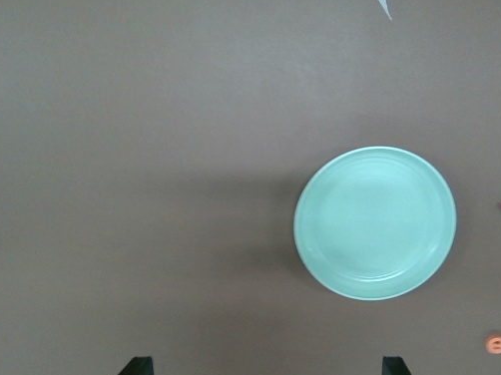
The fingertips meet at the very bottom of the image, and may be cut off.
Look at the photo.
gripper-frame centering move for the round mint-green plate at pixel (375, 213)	right by 11.4 cm and up by 4.0 cm
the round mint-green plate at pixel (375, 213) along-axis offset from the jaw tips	33.0 cm
